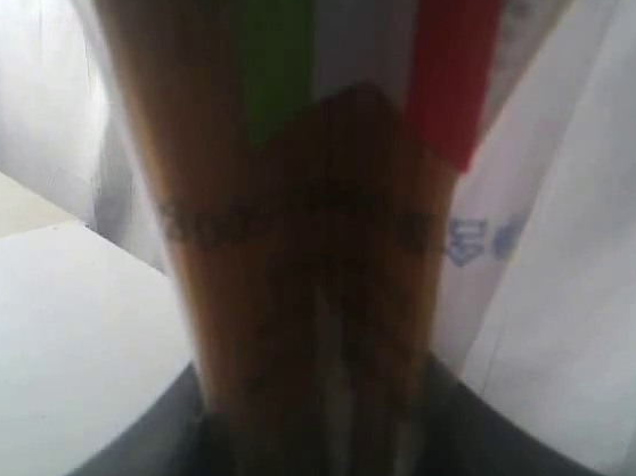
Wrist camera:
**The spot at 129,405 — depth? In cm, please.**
66.5

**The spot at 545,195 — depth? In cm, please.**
61.4

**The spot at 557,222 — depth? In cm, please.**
61.2

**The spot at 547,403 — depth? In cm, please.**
67.1

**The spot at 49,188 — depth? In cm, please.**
138.3

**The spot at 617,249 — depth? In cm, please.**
58.0

